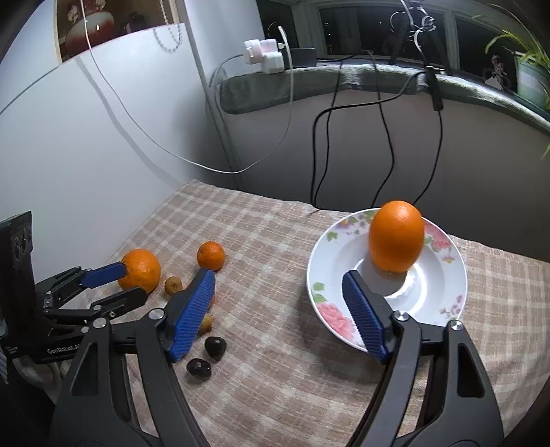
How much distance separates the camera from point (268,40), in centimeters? I'd estimate 29.4 centimeters.
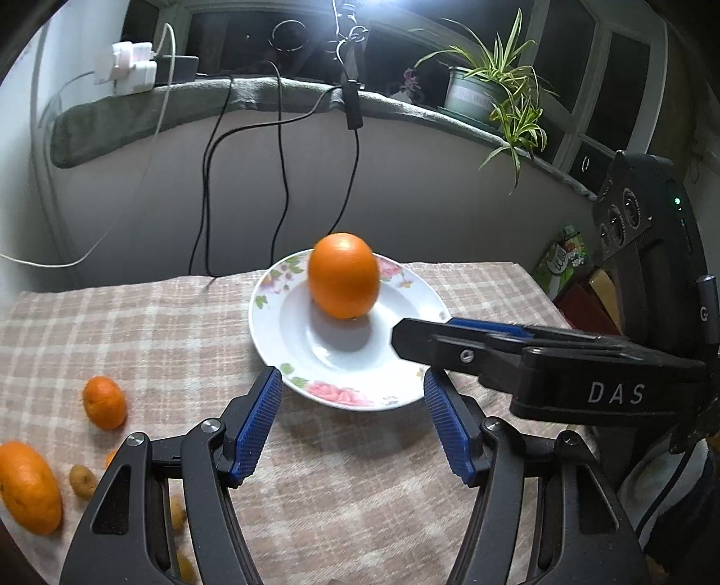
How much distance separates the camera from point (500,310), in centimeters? I'd estimate 33.3 centimeters.
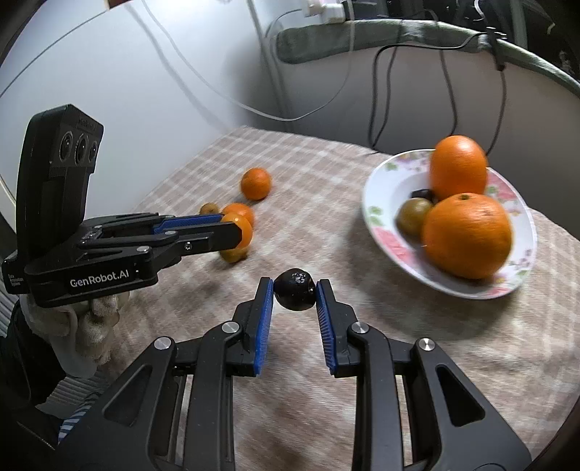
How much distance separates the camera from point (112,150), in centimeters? I'd estimate 28.1 centimeters.
